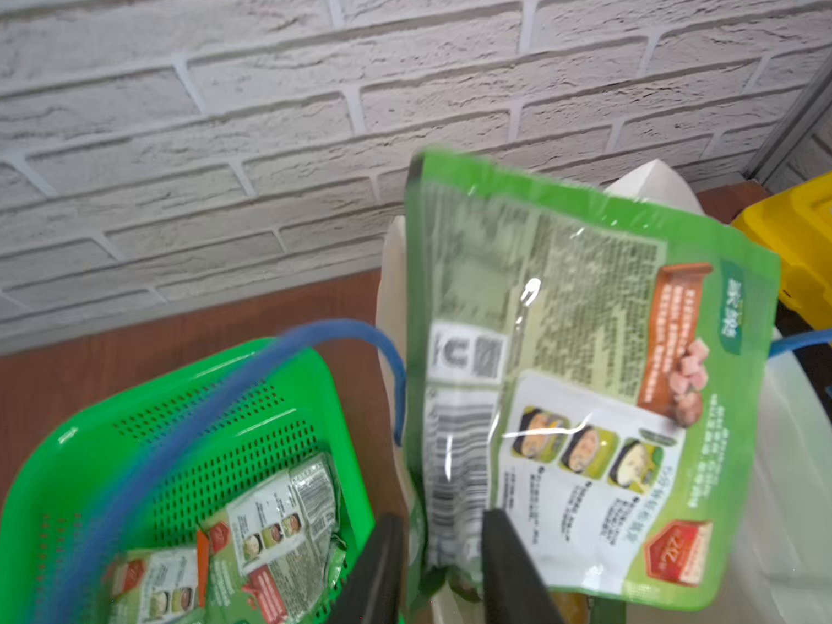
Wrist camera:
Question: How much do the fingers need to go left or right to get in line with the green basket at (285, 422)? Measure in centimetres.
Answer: Looks like 17.9 cm left.

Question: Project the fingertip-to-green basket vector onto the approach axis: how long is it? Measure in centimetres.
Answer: About 25.6 cm.

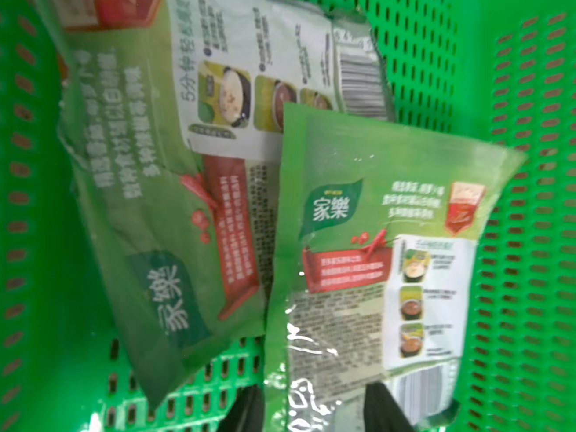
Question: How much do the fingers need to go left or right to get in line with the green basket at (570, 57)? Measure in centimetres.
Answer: Looks like 12.4 cm right.

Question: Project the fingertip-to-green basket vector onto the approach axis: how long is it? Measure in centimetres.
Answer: About 10.1 cm.

